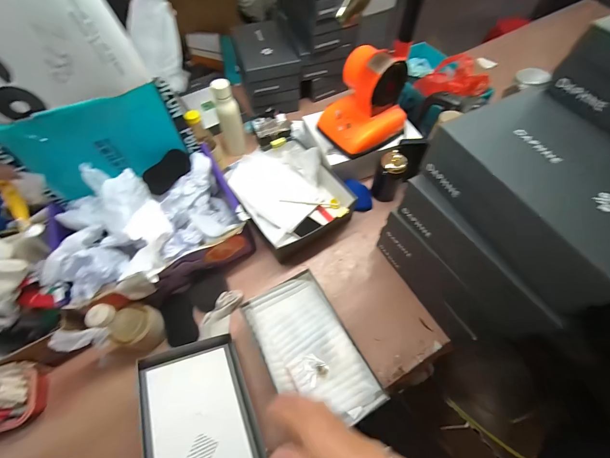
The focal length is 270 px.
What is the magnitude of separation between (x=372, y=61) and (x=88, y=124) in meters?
0.64

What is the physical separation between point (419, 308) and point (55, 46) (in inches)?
34.57

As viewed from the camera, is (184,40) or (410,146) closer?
(410,146)

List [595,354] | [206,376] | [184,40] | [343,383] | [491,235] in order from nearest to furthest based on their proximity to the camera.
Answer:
1. [491,235]
2. [343,383]
3. [206,376]
4. [595,354]
5. [184,40]

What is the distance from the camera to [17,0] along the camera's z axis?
1.307 feet

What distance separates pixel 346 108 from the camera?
2.355 ft

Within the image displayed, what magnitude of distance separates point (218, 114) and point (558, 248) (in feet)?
2.73

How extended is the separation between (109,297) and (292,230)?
1.416ft

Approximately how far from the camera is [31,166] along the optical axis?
0.58 m

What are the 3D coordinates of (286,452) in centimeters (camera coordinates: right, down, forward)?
(-2.4, 28.8, 34.6)

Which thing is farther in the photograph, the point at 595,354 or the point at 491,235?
the point at 595,354

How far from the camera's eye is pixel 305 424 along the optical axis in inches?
14.11

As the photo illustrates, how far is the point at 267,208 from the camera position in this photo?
0.76m

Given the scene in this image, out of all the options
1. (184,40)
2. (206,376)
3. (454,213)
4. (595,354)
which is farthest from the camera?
(184,40)

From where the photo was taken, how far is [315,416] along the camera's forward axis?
364 mm

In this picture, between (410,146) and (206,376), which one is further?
(410,146)

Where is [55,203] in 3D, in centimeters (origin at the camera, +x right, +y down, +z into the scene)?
(-60.3, -6.2, 64.9)

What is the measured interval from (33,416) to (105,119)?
2.041 feet

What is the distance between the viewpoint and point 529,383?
2.717 feet

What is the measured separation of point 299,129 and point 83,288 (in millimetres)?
732

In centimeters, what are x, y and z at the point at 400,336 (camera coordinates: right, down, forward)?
(22.4, 25.2, 63.2)

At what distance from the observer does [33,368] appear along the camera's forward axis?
1.820 feet

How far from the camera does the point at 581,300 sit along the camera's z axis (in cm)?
31.3
